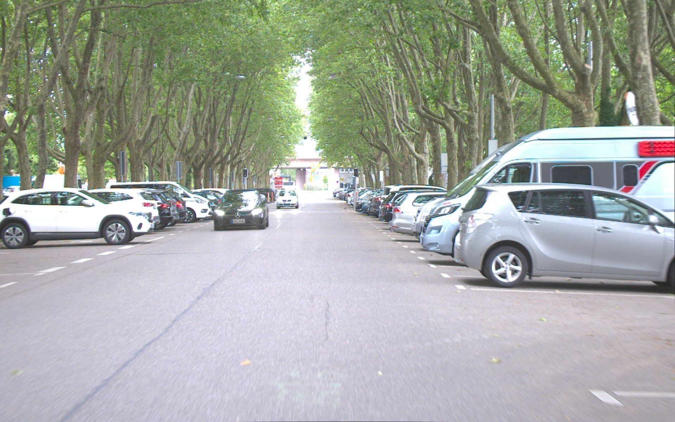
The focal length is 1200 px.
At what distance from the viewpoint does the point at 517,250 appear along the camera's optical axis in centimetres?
1812

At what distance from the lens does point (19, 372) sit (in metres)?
10.2

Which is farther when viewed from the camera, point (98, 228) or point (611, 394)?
point (98, 228)

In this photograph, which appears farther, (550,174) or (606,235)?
(550,174)

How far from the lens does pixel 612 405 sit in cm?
870

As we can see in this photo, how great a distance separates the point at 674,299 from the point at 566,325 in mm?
4566

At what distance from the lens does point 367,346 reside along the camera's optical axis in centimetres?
1175

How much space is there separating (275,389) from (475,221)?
987 cm

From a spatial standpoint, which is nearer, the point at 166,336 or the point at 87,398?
the point at 87,398

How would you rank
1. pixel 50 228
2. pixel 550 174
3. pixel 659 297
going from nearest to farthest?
pixel 659 297 → pixel 550 174 → pixel 50 228

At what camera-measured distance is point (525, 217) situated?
715 inches

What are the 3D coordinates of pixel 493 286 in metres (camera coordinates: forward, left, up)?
(18.38, -2.41, -1.22)

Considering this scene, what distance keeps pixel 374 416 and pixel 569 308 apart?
7.96 m

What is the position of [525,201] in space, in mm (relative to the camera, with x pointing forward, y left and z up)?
(18364, -2892, 75)

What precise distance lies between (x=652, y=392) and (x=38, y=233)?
25.6 m

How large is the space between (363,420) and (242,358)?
116 inches

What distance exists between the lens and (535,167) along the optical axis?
22953mm

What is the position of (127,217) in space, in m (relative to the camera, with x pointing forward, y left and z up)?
(32.87, 5.67, -0.28)

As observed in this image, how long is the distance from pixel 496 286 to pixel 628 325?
4657 millimetres

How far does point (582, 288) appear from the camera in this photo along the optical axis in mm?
18798

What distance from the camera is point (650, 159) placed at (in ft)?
74.9

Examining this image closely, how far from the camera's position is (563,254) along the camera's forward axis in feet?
59.4

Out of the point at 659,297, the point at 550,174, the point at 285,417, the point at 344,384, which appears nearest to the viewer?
the point at 285,417
